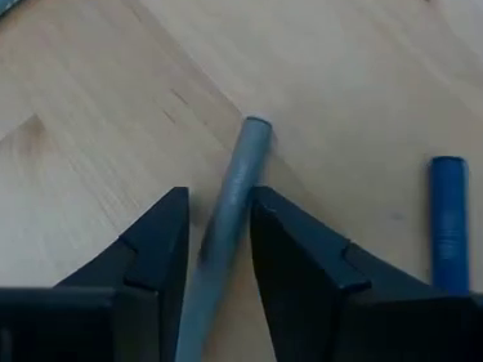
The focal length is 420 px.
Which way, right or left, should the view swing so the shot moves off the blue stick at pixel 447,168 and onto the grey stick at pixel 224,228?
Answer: Left
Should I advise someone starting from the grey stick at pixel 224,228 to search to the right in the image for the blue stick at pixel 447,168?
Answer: Yes
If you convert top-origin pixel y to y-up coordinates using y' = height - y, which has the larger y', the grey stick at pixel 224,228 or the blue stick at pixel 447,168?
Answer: The blue stick
